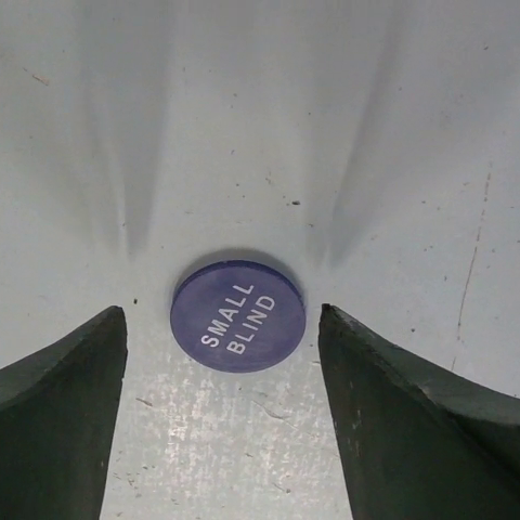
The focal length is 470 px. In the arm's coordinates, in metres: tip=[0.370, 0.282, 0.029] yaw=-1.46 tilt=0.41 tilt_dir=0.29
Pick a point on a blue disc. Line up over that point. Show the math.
Blue disc: at (237, 316)
Spot straight below the gripper: (224, 297)
Error right in the picture: about 0.004 m
Error up in the picture: about -0.008 m
Picture right, in the arm's axes = (cos(yaw), sin(yaw)) = (cos(-1.46), sin(-1.46)) = (0.111, -0.994)
Picture up, in the arm's axes = (-sin(yaw), cos(yaw)) = (0.994, 0.111)
Move = error right * picture right + error up * picture up = 0.004 * (0.111, -0.994) + (-0.008) * (0.994, 0.111) = (-0.008, -0.005) m
New position = tip + move = (0.370, 0.282) + (-0.008, -0.005) = (0.362, 0.277) m
Distance to move = sqrt((-0.008)^2 + (-0.005)^2) = 0.009 m
Lined up to begin with (within 0.02 m)? 0.009 < 0.02, so yes
